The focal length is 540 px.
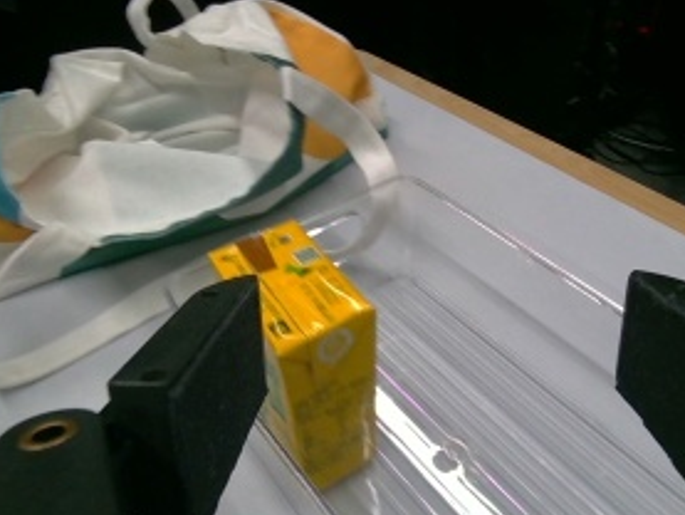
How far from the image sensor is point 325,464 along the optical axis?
0.785ft

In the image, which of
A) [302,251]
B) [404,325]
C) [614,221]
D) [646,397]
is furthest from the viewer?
[614,221]

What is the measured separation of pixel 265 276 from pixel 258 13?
11.03 inches

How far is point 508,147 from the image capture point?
0.51 meters

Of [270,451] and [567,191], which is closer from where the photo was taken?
[270,451]

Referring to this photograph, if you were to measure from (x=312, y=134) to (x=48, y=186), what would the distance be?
0.18 meters

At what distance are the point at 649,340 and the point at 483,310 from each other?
267 mm

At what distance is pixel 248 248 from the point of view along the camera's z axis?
222mm

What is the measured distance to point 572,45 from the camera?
1517 mm

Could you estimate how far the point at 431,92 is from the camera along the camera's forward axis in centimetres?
64.6

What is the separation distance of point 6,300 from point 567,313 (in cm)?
37.1

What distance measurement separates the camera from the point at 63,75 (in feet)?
1.52

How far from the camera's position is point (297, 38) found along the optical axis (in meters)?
0.43

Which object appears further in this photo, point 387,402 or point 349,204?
point 349,204

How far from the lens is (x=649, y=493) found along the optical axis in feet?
0.81

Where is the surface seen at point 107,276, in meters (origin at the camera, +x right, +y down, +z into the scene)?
(-0.162, 0.013, 0.389)

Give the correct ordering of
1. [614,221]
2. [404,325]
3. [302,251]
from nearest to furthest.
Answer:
[302,251] < [404,325] < [614,221]

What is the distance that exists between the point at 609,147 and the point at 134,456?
201.7cm

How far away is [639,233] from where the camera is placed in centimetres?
40.1

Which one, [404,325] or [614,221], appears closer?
[404,325]

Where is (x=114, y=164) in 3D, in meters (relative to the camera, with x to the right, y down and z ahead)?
(-0.147, -0.060, 0.366)

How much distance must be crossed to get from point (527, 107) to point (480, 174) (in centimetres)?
137.3

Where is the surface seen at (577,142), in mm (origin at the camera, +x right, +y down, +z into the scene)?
(790, -388, 1742)
